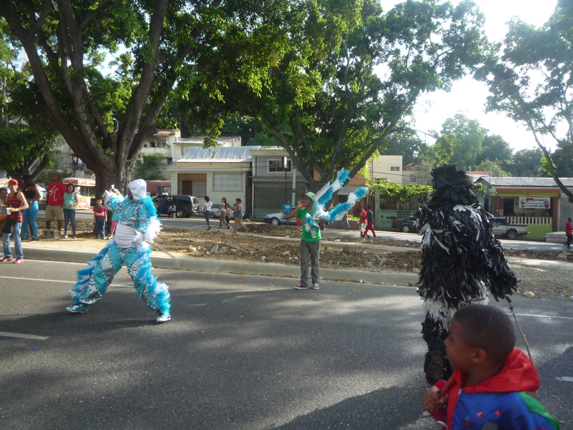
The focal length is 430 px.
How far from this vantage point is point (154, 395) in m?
3.29

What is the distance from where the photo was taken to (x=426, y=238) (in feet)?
11.5

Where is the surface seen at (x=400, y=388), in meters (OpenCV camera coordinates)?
(0.96, 1.45, 3.58)

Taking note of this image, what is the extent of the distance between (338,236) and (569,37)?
11.6m

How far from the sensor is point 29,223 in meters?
11.5

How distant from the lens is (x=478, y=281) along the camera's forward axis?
3.41 m

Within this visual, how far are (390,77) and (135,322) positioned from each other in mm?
16525

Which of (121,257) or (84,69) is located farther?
(84,69)

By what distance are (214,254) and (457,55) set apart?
13.9 meters

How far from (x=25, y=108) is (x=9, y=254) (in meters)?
6.60

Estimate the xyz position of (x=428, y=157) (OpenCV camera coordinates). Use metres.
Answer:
(15.42, -6.29, 46.28)

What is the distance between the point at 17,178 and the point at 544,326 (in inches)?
957

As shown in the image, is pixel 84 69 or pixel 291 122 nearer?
pixel 84 69

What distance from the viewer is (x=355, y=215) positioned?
33.5m

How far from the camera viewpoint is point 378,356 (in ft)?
14.0

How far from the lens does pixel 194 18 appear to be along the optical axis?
39.5 ft

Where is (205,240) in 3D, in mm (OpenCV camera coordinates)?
(-2506, 798, 13117)

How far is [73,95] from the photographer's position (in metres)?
11.4

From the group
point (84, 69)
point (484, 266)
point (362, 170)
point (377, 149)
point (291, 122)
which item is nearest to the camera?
point (484, 266)

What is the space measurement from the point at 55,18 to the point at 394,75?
1284cm

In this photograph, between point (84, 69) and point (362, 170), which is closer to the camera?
point (84, 69)

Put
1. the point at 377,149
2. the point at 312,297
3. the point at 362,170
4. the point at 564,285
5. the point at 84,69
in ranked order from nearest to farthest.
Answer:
the point at 312,297
the point at 564,285
the point at 84,69
the point at 377,149
the point at 362,170

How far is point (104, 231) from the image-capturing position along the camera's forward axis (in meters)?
13.2
